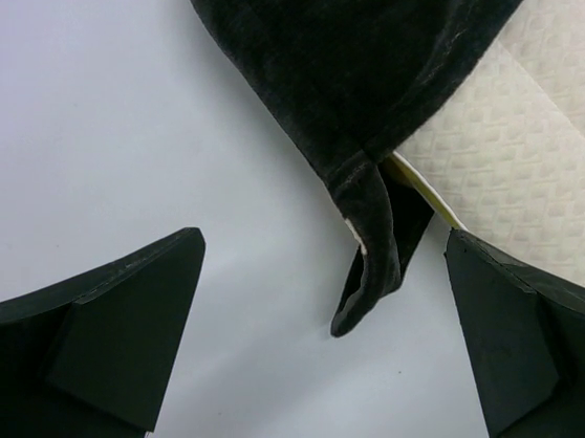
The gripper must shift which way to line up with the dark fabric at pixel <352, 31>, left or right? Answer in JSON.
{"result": "right"}
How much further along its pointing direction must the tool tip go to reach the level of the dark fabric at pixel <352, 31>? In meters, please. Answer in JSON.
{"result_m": 0.150}
